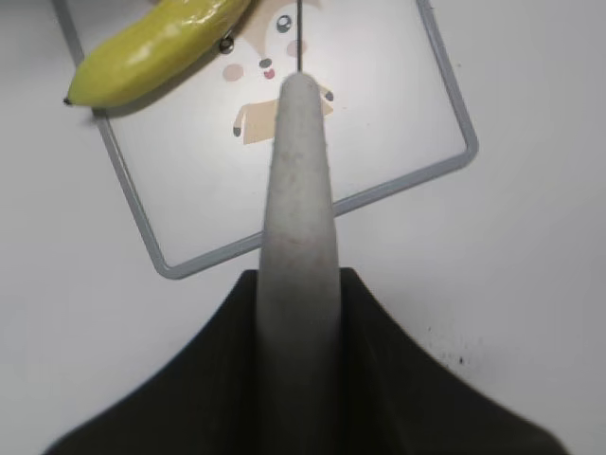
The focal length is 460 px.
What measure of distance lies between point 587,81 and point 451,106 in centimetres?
8.9

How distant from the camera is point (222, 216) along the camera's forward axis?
1.025ft

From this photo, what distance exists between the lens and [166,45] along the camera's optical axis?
0.930ft

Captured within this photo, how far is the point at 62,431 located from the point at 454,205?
1.024ft

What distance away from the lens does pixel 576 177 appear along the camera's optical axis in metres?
0.31

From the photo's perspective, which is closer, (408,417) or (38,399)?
(408,417)

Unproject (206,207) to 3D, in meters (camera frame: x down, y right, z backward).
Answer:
(-0.002, -0.066, -0.313)

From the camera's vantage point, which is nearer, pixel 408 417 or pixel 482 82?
pixel 408 417

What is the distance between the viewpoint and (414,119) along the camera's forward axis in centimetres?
30.7

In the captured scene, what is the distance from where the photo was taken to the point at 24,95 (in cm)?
31.6

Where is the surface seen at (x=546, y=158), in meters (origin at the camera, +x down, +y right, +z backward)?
(-0.034, 0.159, -0.308)

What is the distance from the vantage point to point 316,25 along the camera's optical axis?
12.00 inches

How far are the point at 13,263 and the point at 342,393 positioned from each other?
1.010ft

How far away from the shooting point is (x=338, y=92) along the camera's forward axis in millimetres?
307

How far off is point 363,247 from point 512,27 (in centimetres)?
17.3

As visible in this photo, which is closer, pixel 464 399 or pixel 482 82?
pixel 464 399

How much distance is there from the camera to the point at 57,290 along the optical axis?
0.32 m

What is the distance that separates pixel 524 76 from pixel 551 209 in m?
0.09

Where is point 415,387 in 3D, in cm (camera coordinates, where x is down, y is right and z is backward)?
(2.6, 1.6, -6.9)

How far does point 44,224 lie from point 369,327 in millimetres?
299

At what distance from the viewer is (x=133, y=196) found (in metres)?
0.31
